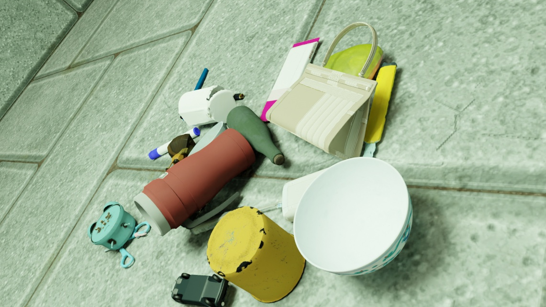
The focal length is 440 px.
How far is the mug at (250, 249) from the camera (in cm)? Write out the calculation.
Edges: (214, 226), (297, 283)
Real size: about 13.6 cm
Size in pixels = sqrt((297 - 214)^2 + (283 - 226)^2) = 101 px
Distance from the camera = focal length * real size / size in pixels = 440 * 13.6 / 101 = 59.2 cm
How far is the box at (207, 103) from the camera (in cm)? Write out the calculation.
Edges: (178, 105), (243, 97)
Real size: about 13.7 cm
Size in pixels = sqrt((243 - 178)^2 + (105 - 97)^2) = 65 px
Distance from the camera = focal length * real size / size in pixels = 440 * 13.7 / 65 = 92.7 cm
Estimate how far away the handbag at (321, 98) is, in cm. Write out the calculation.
Edges: (371, 25), (308, 142)
Real size: about 20.3 cm
Size in pixels = sqrt((371 - 308)^2 + (142 - 25)^2) = 133 px
Distance from the camera = focal length * real size / size in pixels = 440 * 20.3 / 133 = 67.2 cm
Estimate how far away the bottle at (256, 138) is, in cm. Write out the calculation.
Edges: (229, 111), (285, 158)
Real size: about 12.7 cm
Size in pixels = sqrt((285 - 229)^2 + (158 - 111)^2) = 73 px
Distance from the camera = focal length * real size / size in pixels = 440 * 12.7 / 73 = 76.5 cm
